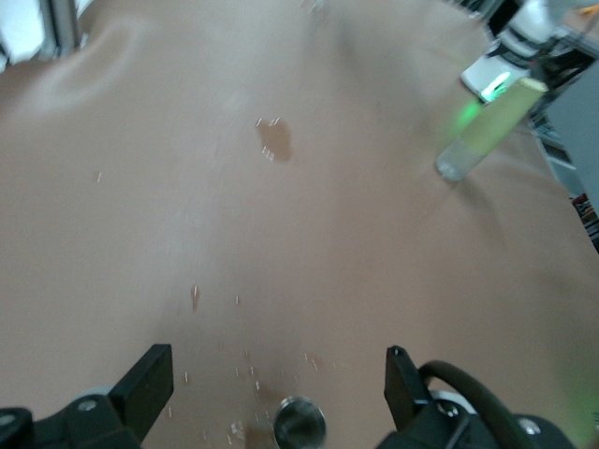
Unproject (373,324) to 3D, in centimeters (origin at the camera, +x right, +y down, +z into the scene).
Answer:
(10.4, 13.9, 52.7)

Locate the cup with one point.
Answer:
(299, 423)

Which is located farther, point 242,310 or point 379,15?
point 379,15

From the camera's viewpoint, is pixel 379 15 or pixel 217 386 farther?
pixel 379 15

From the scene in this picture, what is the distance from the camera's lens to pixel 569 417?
56.3 cm

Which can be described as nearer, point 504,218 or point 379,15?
point 504,218

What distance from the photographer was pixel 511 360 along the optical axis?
0.583 metres

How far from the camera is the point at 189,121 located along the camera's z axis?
2.004 ft

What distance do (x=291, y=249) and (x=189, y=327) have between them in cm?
18.7

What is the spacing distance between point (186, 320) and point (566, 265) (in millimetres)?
795

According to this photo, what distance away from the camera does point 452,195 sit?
0.769 m

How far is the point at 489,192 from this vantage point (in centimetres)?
83.1

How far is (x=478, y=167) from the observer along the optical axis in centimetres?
87.2

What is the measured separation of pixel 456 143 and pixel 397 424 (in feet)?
2.410

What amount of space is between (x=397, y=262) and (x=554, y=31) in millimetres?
852

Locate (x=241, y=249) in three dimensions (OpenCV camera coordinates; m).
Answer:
(-0.086, 0.029, 0.515)

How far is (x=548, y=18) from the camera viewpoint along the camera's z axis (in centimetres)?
93.5

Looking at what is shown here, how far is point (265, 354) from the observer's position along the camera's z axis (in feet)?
1.468
